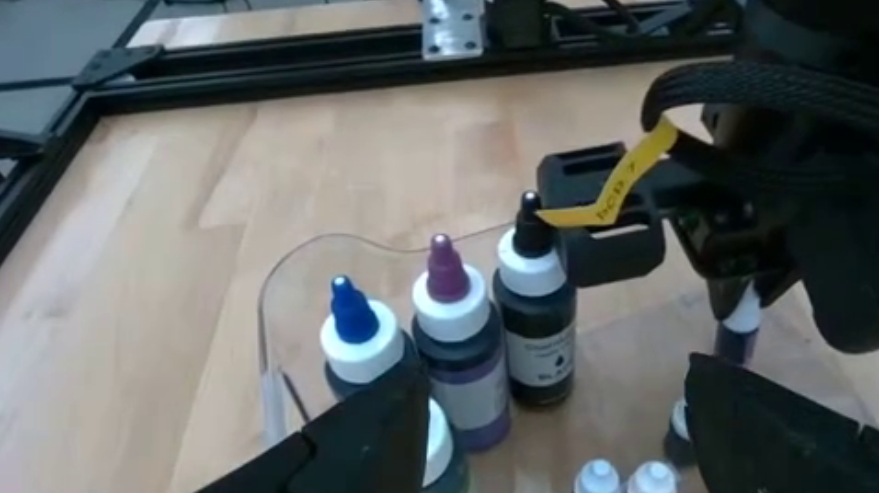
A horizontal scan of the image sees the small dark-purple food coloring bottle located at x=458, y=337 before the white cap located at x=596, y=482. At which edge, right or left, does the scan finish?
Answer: Right.
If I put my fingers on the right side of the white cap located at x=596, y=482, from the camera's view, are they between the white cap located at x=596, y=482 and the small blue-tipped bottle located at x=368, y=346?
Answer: No.
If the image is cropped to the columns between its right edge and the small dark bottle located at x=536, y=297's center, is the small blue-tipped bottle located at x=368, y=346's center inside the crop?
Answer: No.
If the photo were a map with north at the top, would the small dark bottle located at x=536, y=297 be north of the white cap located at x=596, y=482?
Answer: Yes.
